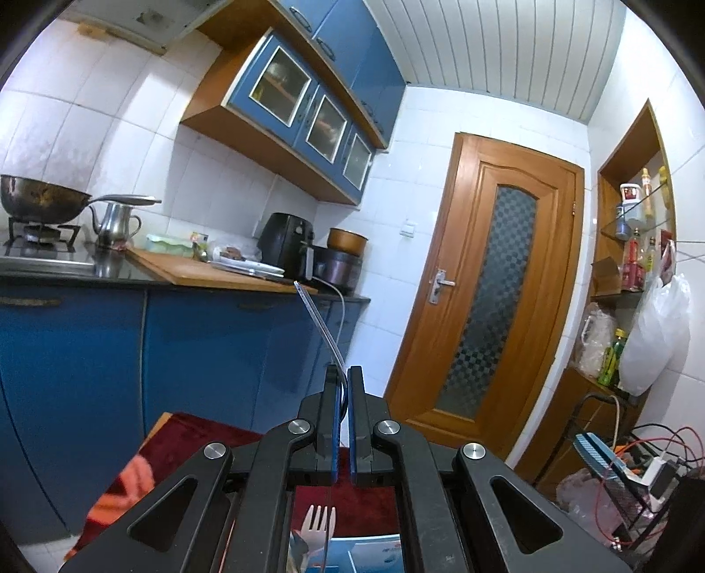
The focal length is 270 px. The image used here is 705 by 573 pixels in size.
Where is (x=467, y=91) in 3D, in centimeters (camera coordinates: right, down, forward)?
(82.9, -144.8, 131.3)

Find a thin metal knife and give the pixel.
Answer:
[320, 326]

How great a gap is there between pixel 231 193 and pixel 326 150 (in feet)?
1.60

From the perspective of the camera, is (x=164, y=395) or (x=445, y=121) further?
(x=445, y=121)

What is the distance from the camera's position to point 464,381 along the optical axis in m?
1.31

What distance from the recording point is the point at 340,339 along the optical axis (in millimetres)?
1451

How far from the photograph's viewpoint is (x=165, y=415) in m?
0.36

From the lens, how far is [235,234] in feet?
4.00

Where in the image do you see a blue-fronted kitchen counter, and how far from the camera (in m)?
[213, 338], 0.674 m

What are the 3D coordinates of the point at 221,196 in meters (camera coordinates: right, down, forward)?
(-0.566, -0.473, 1.072)

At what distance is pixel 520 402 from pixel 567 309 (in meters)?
0.57

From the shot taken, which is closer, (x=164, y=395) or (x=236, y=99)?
(x=164, y=395)

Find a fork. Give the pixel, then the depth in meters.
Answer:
[320, 525], 0.157 meters

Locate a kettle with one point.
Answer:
(115, 223)

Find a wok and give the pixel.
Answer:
(40,199)

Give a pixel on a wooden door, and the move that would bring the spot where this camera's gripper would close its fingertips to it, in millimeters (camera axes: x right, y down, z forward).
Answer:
(489, 282), offset (738, -132, 1135)

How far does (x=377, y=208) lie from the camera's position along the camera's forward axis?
1574 millimetres

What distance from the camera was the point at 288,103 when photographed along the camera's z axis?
2.755 feet

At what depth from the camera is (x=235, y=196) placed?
3.741 feet

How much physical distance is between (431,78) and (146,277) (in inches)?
78.09

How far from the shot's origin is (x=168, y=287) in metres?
0.50

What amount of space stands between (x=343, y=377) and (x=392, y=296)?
144.4cm

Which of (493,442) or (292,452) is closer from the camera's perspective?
(292,452)
